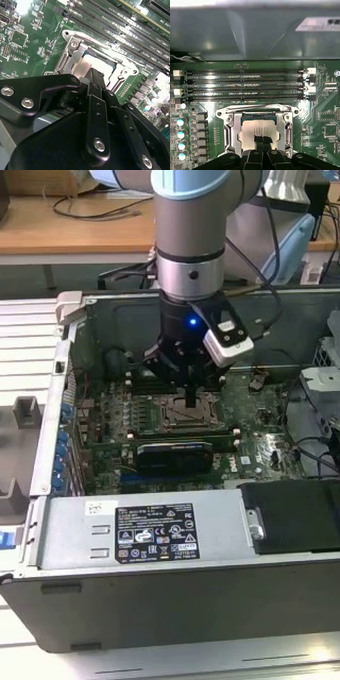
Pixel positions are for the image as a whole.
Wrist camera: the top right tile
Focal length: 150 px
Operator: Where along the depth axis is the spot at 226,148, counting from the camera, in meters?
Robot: 0.175 meters or so.
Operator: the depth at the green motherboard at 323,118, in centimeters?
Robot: About 18.4 centimeters from the camera.
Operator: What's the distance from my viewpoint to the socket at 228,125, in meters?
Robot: That's 0.176 meters.
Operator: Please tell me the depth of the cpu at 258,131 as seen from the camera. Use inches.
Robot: It's about 6.8 inches away.
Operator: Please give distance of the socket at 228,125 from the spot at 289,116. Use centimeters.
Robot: Around 7.6 centimeters, point to point.
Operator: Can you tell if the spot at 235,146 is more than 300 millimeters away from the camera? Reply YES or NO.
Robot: NO
